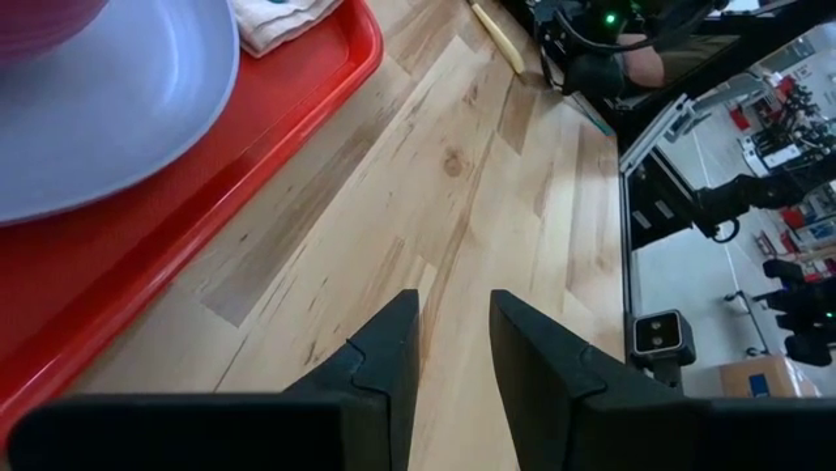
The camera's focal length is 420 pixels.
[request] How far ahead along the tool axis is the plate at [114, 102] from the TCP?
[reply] About 11.5 centimetres.
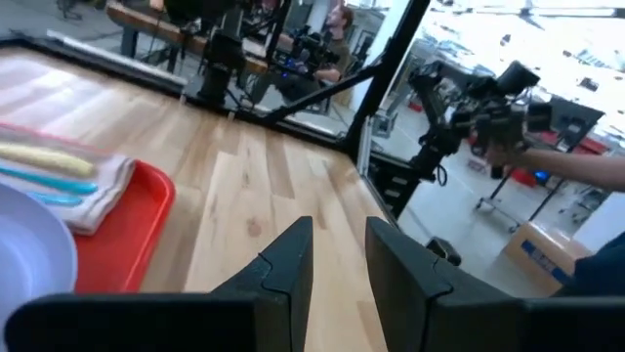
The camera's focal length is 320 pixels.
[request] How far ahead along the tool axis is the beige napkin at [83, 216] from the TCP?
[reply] About 16.1 centimetres.
